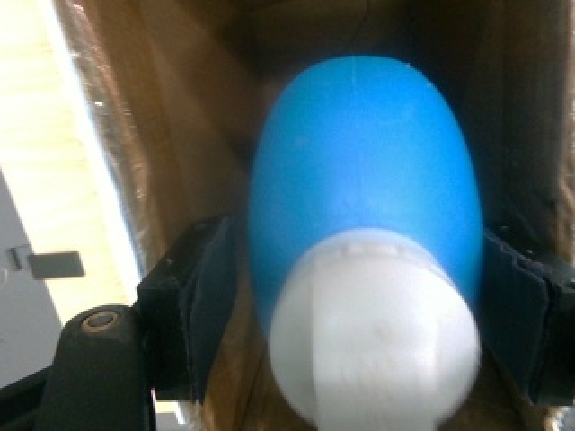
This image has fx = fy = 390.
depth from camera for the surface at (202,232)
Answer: approximately 8.8 cm
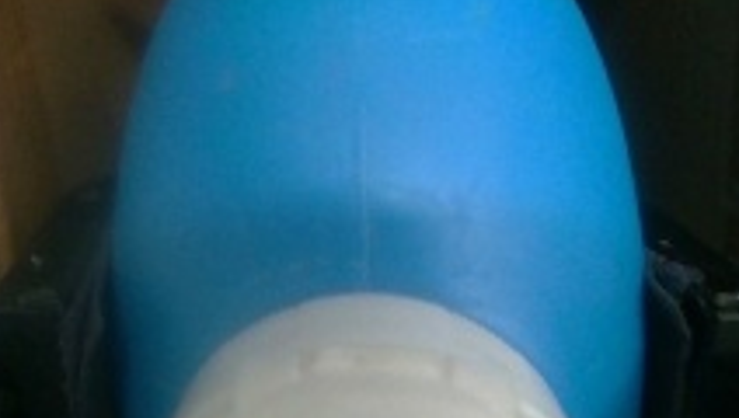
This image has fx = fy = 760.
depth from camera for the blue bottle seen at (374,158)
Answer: approximately 7.2 cm
